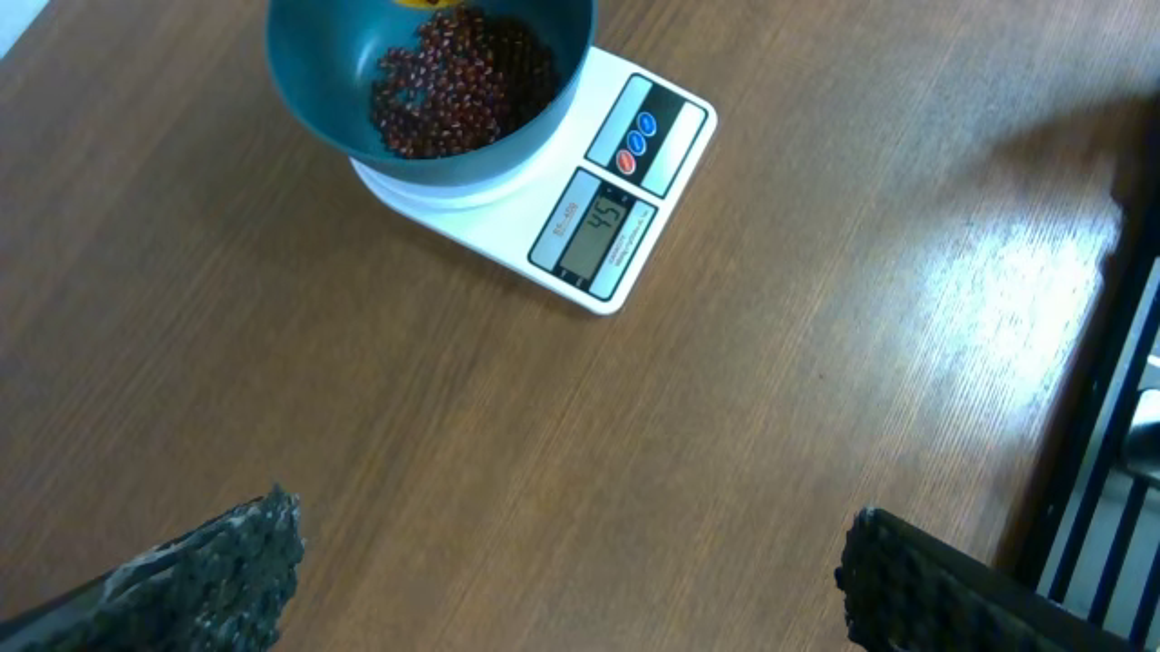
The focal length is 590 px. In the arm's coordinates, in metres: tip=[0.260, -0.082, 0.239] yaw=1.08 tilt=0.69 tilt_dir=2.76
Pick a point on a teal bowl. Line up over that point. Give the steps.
Teal bowl: pixel (328, 35)
Where the gripper would land: (613, 485)
Gap right in the picture ≈ -0.160 m
Gap up in the picture ≈ 0.247 m
Picture right, in the arm's axes = (cos(yaw), sin(yaw)) = (cos(1.08), sin(1.08)) = (0.471, 0.882)
Picture up, in the arm's axes = (-sin(yaw), cos(yaw)) = (-0.882, 0.471)
Move = gap right × picture right + gap up × picture up = -0.160 × (0.471, 0.882) + 0.247 × (-0.882, 0.471) = (-0.293, -0.025) m
Goal = tip + move = (0.260, -0.082) + (-0.293, -0.025) = (-0.033, -0.107) m
Distance to move = √((-0.293)² + (-0.025)²) = 0.294 m
Already lined up (within 0.02 m)? 0.294 ≥ 0.02, so no
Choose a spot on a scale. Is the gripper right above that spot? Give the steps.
Scale: pixel (566, 218)
Where the gripper would land: (613, 485)
Gap right in the picture ≈ -0.027 m
Gap up in the picture ≈ 0.155 m
Picture right, in the arm's axes = (cos(yaw), sin(yaw)) = (cos(1.08), sin(1.08)) = (0.471, 0.882)
Picture up, in the arm's axes = (-sin(yaw), cos(yaw)) = (-0.882, 0.471)
Move = gap right × picture right + gap up × picture up = -0.027 × (0.471, 0.882) + 0.155 × (-0.882, 0.471) = (-0.149, 0.049) m
Goal = tip + move = (0.260, -0.082) + (-0.149, 0.049) = (0.111, -0.033) m
Distance to move = √((-0.149)² + 0.049²) = 0.157 m
Lined up (within 0.02 m)? 0.157 ≥ 0.02, so no
